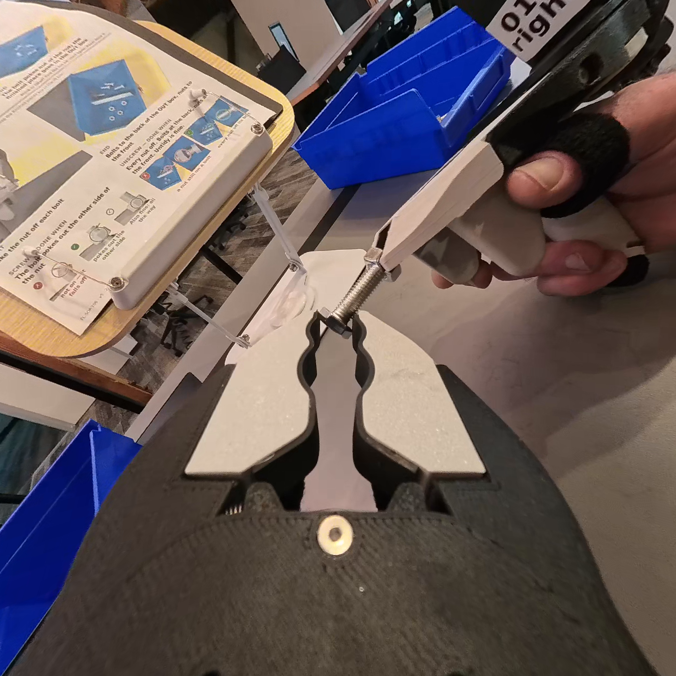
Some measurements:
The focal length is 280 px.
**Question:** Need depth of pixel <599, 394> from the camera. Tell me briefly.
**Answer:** It's 161 millimetres away.

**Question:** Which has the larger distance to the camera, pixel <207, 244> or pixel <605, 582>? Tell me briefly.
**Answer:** I think pixel <207, 244>.

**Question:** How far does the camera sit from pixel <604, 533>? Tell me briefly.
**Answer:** Close to 132 millimetres.

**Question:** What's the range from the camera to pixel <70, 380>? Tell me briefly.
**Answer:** Estimated at 1495 millimetres.

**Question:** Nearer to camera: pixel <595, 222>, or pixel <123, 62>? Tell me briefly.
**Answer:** Pixel <595, 222> sits closer.

